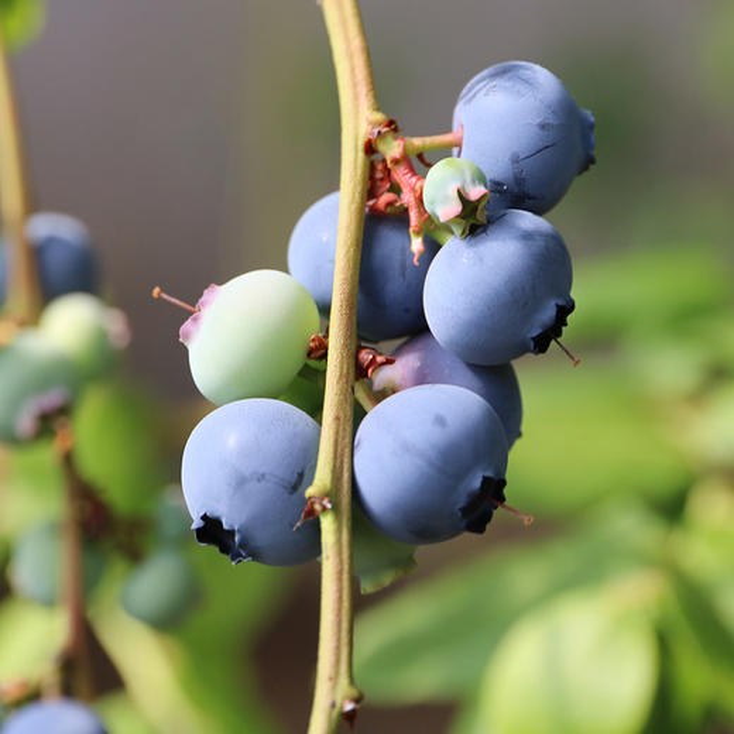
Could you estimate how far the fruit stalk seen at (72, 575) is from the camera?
It's about 19.4 centimetres away.
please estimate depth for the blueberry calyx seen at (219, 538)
Close to 12.6 centimetres.
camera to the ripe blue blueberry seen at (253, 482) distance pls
Looks like 12.4 centimetres.
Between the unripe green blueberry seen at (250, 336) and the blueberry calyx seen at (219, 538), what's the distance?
My estimate is 1.8 centimetres.
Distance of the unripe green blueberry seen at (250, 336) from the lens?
The depth is 12.8 centimetres.
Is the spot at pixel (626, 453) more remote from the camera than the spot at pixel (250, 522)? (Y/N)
Y
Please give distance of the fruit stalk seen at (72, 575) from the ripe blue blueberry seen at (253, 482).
Just about 7.8 centimetres.
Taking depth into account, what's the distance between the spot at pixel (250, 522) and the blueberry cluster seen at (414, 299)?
Roughly 2.8 centimetres.
